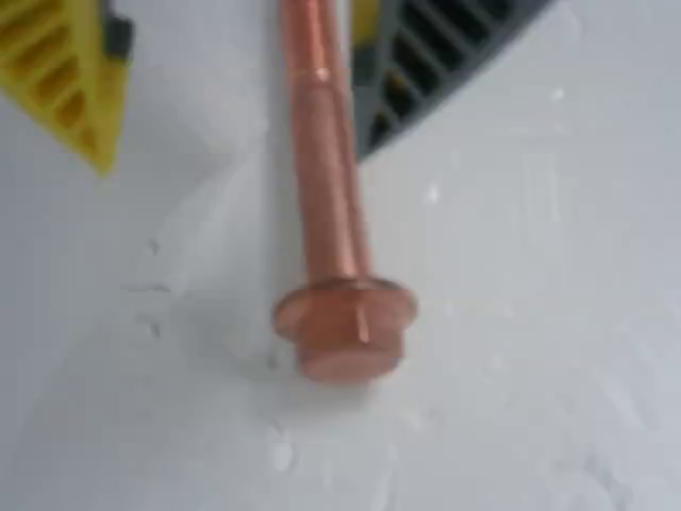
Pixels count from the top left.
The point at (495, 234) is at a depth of 177 millimeters.
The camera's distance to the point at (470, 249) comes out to 178 millimeters.
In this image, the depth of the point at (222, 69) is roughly 163 millimeters.
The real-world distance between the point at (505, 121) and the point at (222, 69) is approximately 100 millimeters.
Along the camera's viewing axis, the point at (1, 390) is 177 millimeters out.
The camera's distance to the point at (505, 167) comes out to 174 millimeters.
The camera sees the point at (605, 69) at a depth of 169 millimeters.
